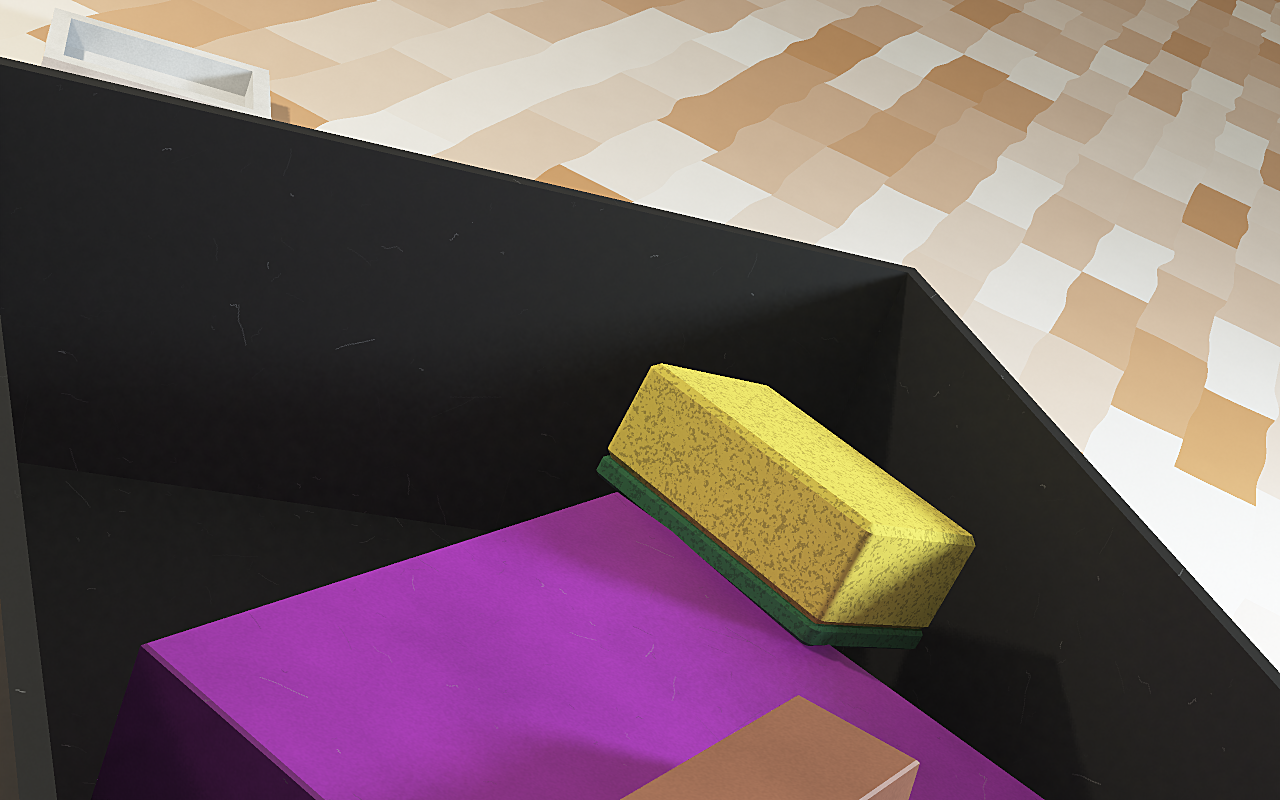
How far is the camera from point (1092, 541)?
0.549 metres

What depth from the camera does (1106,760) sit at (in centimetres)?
53.0

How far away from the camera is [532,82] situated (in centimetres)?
109.6

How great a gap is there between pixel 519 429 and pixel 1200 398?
1.706 ft

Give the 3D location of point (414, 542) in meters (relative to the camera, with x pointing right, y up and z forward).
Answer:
(-0.069, -0.044, 0.629)

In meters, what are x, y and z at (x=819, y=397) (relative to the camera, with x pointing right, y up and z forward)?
(0.058, 0.001, 0.665)

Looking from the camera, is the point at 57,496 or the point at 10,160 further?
the point at 57,496

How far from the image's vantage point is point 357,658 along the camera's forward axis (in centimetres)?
44.0

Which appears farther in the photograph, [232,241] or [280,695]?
[232,241]

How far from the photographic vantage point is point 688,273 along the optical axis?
2.049ft

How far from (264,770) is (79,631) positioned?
0.477 feet

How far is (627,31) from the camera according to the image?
1.259m

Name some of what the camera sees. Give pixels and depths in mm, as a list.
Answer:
- sponge (785, 510): 523 mm

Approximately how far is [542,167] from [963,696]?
0.462 metres

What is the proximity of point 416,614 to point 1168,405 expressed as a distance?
63.5cm

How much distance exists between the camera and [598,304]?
24.42 inches

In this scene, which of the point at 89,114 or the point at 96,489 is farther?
the point at 96,489

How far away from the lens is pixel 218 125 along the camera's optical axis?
55.3 centimetres
